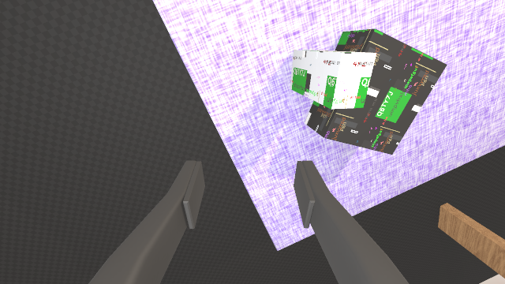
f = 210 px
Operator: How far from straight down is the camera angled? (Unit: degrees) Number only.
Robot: 28
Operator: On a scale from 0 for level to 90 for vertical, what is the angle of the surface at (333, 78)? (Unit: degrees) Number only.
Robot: 89
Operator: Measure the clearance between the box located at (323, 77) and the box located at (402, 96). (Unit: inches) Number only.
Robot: 0.4
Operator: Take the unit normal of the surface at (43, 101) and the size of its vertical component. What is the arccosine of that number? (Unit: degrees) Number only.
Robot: 0
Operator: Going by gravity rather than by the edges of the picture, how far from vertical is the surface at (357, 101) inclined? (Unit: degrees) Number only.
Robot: 90
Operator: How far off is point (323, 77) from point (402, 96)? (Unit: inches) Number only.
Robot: 5.7
